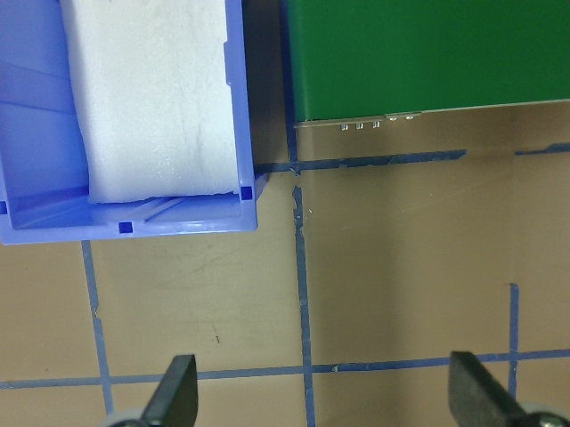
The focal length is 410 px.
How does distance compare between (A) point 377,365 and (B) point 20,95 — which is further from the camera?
(A) point 377,365

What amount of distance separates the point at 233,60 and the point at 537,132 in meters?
0.338

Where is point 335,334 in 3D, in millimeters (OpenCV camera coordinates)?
(56, 139, 481)

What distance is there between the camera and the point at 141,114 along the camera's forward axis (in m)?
0.409

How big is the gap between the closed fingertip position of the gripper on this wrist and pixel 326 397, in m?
0.373

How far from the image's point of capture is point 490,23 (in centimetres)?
35.3

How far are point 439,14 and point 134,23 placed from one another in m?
0.281

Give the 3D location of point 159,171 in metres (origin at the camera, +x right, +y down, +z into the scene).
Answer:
(-0.129, -0.045, 0.418)

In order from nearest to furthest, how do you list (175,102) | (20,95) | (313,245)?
1. (20,95)
2. (175,102)
3. (313,245)

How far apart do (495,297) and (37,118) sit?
1.646ft

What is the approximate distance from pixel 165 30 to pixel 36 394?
451mm

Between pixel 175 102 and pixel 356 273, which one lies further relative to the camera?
pixel 356 273

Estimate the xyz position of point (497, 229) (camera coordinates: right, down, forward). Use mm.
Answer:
(233, 15, 458)

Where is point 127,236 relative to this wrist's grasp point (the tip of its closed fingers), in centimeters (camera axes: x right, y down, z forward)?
(-13.6, -4.1, 16.0)

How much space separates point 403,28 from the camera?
1.159 feet

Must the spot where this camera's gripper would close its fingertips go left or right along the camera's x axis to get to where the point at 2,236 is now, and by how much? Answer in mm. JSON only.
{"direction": "left", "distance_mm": 237}

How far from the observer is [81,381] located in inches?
19.56

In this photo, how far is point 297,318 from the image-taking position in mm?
479

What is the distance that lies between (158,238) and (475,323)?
14.80 inches

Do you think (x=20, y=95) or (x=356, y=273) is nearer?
(x=20, y=95)

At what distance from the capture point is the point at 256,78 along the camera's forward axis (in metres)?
0.433

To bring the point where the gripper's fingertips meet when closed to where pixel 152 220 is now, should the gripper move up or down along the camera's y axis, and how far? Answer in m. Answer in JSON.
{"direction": "up", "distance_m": 0.053}

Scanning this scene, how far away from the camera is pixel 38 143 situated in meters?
0.359

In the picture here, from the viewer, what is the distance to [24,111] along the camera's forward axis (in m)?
0.343

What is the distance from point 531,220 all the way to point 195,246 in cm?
37.4

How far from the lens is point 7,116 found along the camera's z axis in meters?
0.324

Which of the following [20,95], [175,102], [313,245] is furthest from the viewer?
[313,245]
